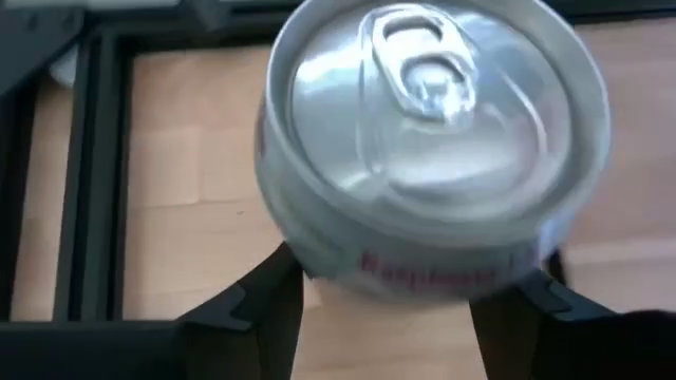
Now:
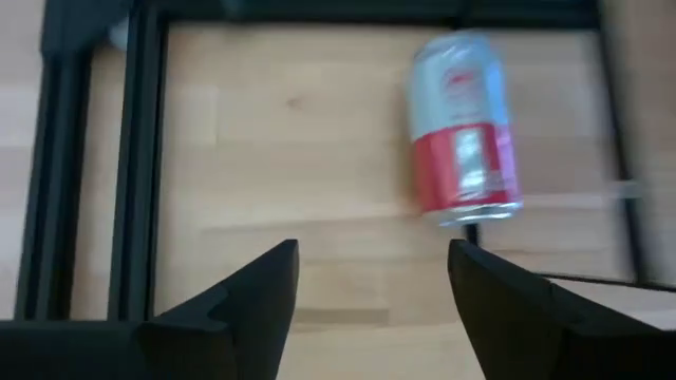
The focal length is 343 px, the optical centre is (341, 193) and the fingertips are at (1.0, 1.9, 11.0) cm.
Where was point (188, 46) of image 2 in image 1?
[160, 82]
